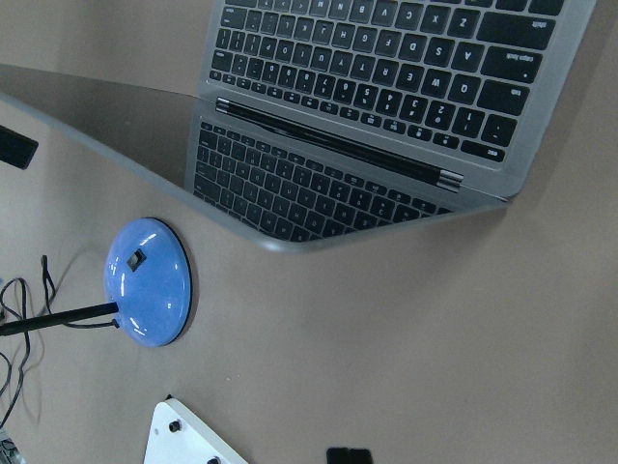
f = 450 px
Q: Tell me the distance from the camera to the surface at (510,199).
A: I'd estimate 10.7 inches.
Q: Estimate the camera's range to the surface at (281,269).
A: Estimated at 15.1 inches.
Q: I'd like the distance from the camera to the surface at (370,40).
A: The depth is 12.3 inches.
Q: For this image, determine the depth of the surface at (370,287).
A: Maybe 13.1 inches.
